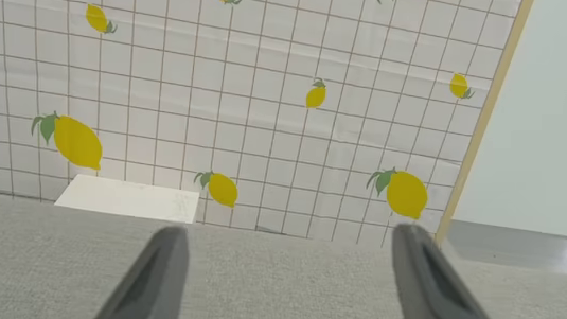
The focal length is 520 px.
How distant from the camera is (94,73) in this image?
83.3cm

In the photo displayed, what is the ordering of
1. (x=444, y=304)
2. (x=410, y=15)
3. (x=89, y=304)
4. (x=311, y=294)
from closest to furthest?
(x=444, y=304)
(x=89, y=304)
(x=311, y=294)
(x=410, y=15)

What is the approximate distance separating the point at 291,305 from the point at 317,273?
0.177 feet

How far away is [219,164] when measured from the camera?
0.906 m

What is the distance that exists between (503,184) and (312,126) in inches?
20.21

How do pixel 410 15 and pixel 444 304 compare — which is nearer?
pixel 444 304

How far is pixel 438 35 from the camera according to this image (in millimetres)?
839

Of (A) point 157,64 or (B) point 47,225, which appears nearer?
(B) point 47,225

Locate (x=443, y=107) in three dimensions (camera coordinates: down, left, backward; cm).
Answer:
(-8.7, -26.6, -88.5)

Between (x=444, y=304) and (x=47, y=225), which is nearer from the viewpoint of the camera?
(x=444, y=304)

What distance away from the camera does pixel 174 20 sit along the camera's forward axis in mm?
809

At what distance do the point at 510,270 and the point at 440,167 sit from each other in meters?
0.491

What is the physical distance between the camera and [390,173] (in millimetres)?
927

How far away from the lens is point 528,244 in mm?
1209

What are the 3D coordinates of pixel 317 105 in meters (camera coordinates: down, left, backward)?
(-0.090, -0.054, -0.873)

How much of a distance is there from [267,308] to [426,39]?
637mm

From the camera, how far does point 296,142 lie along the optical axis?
2.942 feet

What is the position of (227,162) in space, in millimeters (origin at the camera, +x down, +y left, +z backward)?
(5, 100, -905)

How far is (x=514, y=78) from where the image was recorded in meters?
1.043

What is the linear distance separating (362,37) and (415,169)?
25.3cm

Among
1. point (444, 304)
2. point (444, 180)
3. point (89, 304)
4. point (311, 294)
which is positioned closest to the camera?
point (444, 304)

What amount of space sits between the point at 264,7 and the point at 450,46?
30.2 centimetres

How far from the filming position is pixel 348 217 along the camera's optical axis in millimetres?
961
